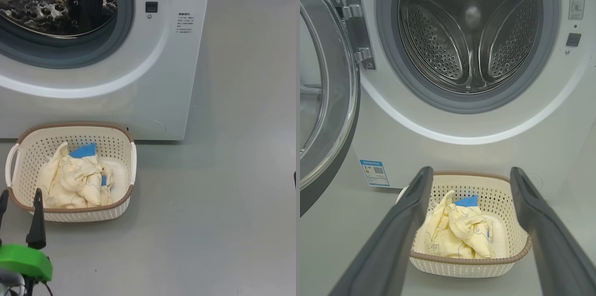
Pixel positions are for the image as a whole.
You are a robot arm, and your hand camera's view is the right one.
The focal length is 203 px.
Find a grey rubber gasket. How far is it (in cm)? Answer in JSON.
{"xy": [471, 104], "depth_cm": 45.4}
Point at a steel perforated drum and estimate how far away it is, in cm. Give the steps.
Pixel: (473, 45)
Endpoints: (405, 46), (532, 46)
Apparent size = 532 − 405 = 127 px
Physical size ≈ 24.3 cm
Distance = focal length × physical size / apparent size = 203 × 24.3 / 127 = 38.8 cm
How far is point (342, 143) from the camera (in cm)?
26.5
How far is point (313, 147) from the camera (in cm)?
28.8
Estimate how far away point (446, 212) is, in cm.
49.9
